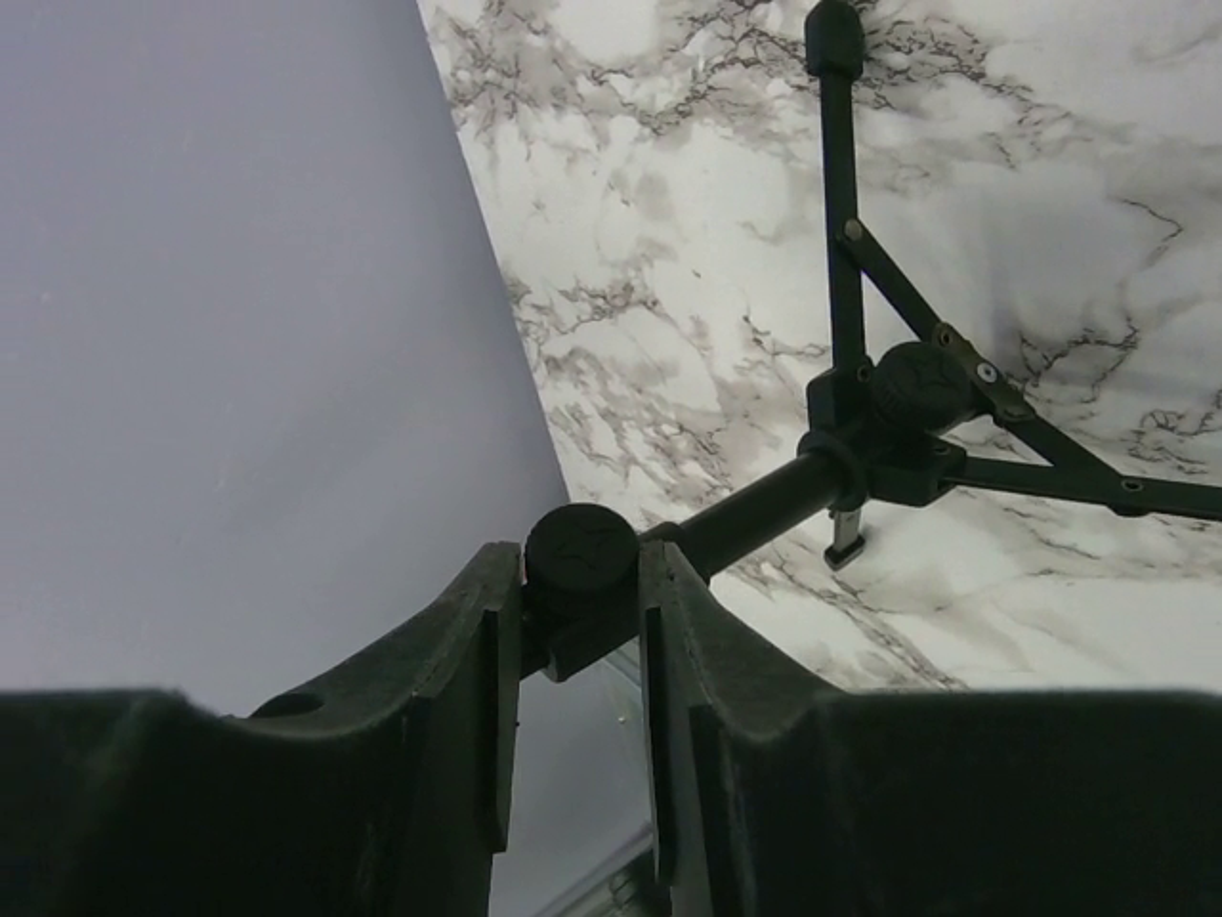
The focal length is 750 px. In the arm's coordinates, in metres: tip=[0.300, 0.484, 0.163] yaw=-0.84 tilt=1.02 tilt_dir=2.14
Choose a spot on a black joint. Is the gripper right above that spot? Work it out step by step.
Black joint: at (837, 37)
Where the gripper would land: (882, 418)
Gap right in the picture ≈ -0.076 m
Gap up in the picture ≈ 0.064 m
Picture right, in the arm's axes = (cos(yaw), sin(yaw)) = (cos(-0.84), sin(-0.84)) = (0.667, -0.745)
Picture up, in the arm's axes = (-sin(yaw), cos(yaw)) = (0.745, 0.667)
Move = gap right × picture right + gap up × picture up = -0.076 × (0.667, -0.745) + 0.064 × (0.745, 0.667) = (-0.003, 0.099) m
Target = tip + move = (0.300, 0.484) + (-0.003, 0.099) = (0.297, 0.583) m
Length of the move = √((-0.003)² + 0.099²) = 0.099 m
Lined up (within 0.02 m)? 0.099 ≥ 0.02, so no
